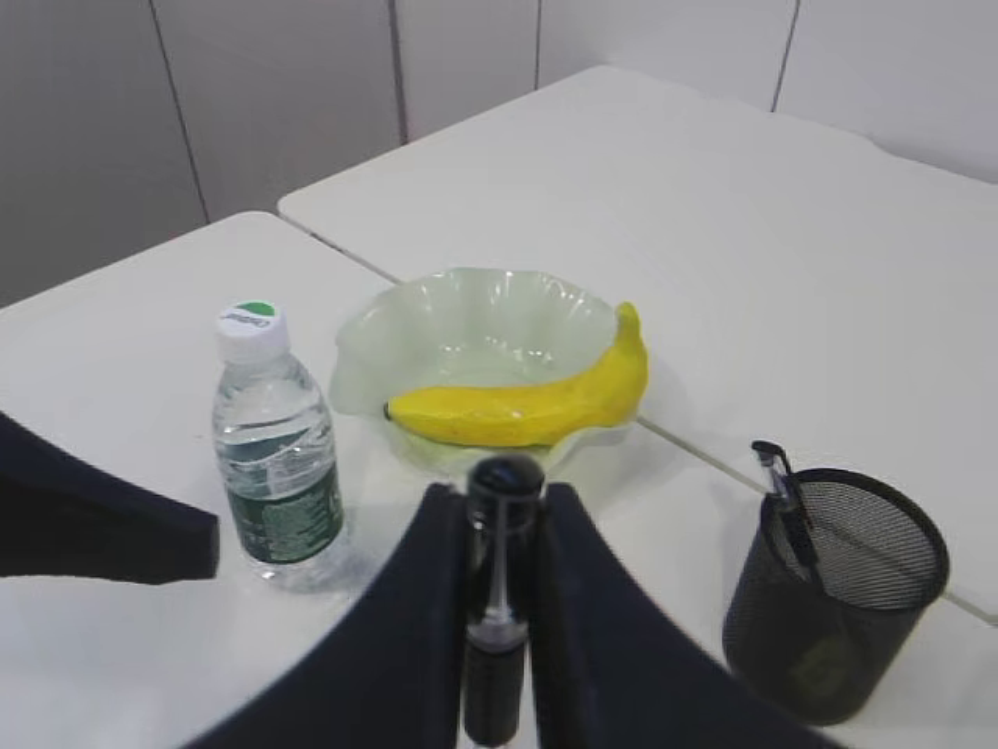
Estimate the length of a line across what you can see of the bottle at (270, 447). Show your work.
True span ≈ 5.8 cm
Edge pixels: (217, 454), (333, 439)
Apparent span = √((333 - 217)² + (454 - 439)²) = 117 px
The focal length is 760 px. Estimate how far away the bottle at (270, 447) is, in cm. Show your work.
Distance = focal length · true span / apparent span = 760 · 5.8 / 117 = 37.7 cm
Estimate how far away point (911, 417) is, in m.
0.566
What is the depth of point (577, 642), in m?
0.076
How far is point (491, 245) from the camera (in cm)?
76.2
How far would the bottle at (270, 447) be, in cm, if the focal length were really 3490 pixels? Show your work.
Distance = focal length · true span / apparent span = 3490 · 5.8 / 117 = 173.0 cm
